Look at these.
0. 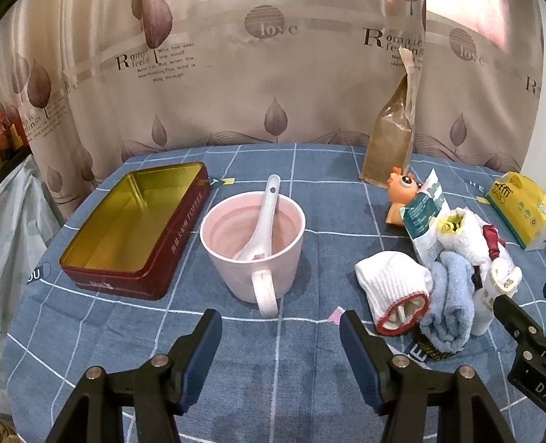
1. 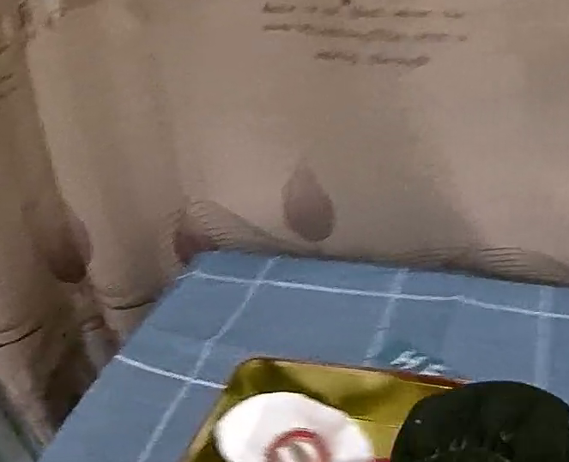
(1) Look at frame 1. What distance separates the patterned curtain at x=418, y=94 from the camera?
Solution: 14.5 inches
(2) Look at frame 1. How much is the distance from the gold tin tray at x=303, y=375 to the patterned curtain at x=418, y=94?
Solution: 8.5 inches
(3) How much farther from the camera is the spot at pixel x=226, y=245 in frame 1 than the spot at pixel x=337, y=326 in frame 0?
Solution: 13.0 inches
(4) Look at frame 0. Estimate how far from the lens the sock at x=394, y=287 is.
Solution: 7.4 inches
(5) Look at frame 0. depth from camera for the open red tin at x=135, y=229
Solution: 13.4 inches
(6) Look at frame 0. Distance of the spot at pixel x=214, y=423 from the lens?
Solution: 5.4 inches
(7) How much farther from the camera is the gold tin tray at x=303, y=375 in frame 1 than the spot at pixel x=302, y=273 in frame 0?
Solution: 2.1 inches
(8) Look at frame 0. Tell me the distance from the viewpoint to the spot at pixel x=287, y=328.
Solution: 8.1 inches
